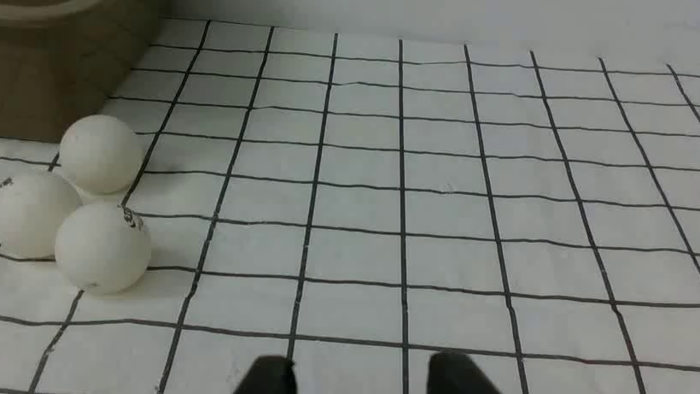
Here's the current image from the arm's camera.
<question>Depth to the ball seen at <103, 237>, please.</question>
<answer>32.4 centimeters</answer>
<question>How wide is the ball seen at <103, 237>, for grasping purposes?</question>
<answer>3.9 centimeters</answer>
